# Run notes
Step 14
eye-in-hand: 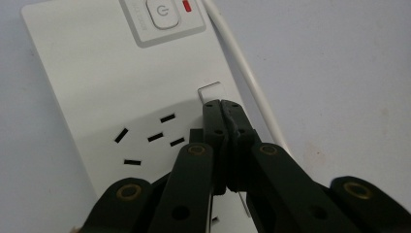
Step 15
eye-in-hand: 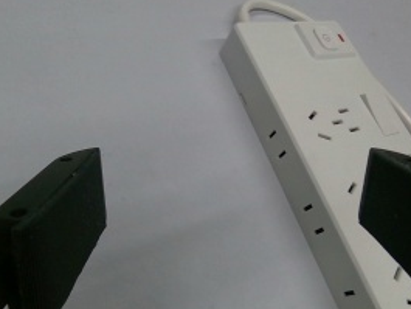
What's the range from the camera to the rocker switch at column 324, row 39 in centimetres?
Roughly 21.5 centimeters from the viewpoint.
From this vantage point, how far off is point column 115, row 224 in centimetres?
It's 14.9 centimeters away.
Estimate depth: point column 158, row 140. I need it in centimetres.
Around 17.6 centimeters.
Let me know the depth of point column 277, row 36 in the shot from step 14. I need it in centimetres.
Roughly 15.4 centimeters.
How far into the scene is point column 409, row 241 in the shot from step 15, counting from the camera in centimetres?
Roughly 8.2 centimeters.
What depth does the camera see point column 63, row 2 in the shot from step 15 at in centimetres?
About 20.0 centimeters from the camera.
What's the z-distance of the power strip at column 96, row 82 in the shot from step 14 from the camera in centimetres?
9.7 centimeters.
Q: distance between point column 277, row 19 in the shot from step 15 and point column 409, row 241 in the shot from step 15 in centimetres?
21.0 centimeters or so.
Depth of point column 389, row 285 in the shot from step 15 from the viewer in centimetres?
The depth is 14.8 centimeters.
